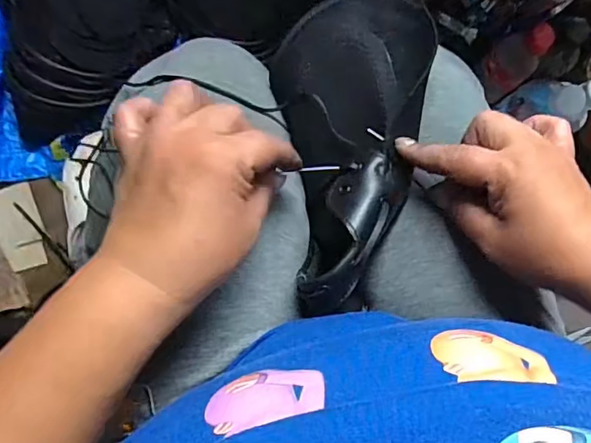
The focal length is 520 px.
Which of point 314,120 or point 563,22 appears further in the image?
point 563,22

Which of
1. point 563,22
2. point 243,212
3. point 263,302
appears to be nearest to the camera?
point 243,212

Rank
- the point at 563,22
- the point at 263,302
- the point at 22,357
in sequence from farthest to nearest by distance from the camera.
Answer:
the point at 563,22, the point at 263,302, the point at 22,357

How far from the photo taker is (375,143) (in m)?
0.34

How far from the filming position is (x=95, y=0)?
73.8cm

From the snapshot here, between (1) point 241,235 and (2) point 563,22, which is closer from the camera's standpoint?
(1) point 241,235

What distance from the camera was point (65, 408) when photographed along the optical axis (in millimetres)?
249

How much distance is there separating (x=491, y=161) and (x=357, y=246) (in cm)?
9.1

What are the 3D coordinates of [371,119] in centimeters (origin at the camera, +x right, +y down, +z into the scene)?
(5.0, -6.4, 34.2)

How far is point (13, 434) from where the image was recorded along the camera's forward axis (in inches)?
9.55

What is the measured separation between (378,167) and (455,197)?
5.2cm

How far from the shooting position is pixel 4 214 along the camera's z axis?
2.452 ft

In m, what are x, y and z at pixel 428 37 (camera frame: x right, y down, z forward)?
(0.087, -0.117, 0.343)

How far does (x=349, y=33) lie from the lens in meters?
0.35

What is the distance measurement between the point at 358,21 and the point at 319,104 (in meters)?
0.06

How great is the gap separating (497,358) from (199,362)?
0.593 ft

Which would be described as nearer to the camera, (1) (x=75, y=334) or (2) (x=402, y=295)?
(1) (x=75, y=334)

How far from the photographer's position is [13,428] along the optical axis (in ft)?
0.80

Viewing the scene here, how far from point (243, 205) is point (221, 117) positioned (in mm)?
50

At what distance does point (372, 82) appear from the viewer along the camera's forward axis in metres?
0.34

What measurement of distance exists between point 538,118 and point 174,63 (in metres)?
0.25

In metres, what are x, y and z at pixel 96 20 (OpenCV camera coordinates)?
(-0.246, -0.251, 0.732)

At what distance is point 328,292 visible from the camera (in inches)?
12.36
